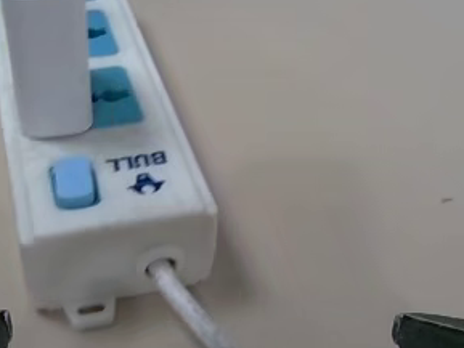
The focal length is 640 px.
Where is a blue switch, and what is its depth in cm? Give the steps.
Pixel: (74, 188)
Edge pixels: (51, 186), (95, 179)
Span in the image = √((95 - 51)² + (186 - 179)²) = 45 px
Actual span ≈ 1.2 cm
Depth = focal length × actual span / span in the image = 640 × 1.2 / 45 = 17.1 cm
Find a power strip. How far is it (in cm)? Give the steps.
Pixel: (109, 198)
Edge pixels: (4, 149), (179, 122)
Span in the image = √((179 - 4)² + (149 - 122)²) = 177 px
Actual span ≈ 5.4 cm
Depth = focal length × actual span / span in the image = 640 × 5.4 / 177 = 19.5 cm
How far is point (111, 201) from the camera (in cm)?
17.7
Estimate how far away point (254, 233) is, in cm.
22.6
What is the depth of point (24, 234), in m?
0.170
